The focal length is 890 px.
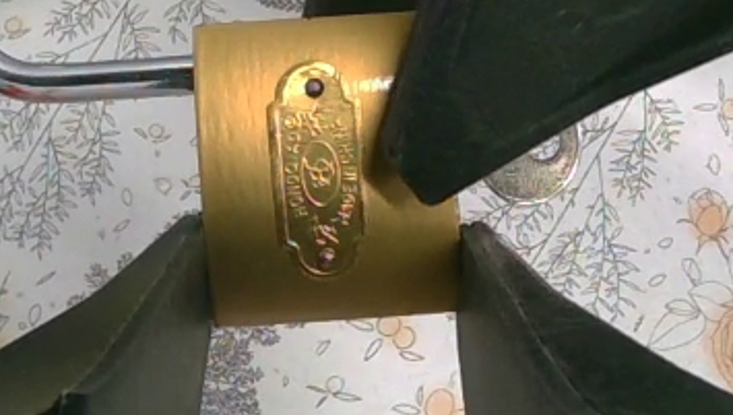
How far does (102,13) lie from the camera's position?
0.384 m

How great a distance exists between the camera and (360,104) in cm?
13.4

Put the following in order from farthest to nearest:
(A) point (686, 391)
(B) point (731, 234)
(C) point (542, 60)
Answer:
(B) point (731, 234)
(C) point (542, 60)
(A) point (686, 391)

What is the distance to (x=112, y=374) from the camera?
0.085 metres

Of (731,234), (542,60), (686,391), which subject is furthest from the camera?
(731,234)

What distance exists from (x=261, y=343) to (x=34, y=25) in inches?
6.77

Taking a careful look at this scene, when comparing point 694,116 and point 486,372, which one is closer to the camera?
point 486,372

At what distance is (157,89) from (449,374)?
0.242 m

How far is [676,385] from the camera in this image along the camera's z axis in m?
0.084

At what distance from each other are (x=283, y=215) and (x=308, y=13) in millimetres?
45

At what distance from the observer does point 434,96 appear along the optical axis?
115 millimetres

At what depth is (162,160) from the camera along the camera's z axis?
37.2cm

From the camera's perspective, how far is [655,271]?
14.22 inches

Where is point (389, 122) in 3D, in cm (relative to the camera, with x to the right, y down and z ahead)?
(0.3, -1.2, 12.3)

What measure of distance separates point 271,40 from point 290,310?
4.2 centimetres

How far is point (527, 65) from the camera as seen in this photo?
11.6cm

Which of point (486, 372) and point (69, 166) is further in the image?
point (69, 166)

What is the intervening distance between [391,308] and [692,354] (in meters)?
0.250

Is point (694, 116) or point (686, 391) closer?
point (686, 391)

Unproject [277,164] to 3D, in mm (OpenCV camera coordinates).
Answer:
(-13, -7, 133)

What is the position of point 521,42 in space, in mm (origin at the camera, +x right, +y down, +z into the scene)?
(20, -22, 114)

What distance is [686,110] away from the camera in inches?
14.65

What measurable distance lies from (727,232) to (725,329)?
0.039 metres
